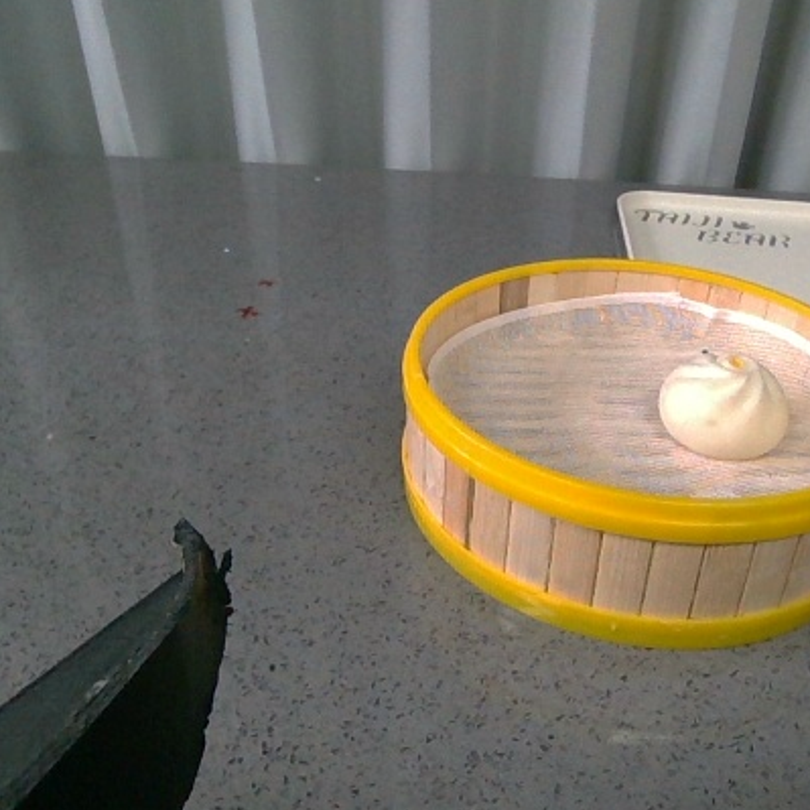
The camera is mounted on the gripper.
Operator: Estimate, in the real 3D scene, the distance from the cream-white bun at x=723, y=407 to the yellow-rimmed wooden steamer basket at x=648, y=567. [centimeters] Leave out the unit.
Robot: 9.9
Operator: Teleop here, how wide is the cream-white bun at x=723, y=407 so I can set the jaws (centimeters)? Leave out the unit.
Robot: 5.7
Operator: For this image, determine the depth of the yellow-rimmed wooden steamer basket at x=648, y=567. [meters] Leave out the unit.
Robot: 0.279
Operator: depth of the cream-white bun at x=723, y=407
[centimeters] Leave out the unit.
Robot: 34.7
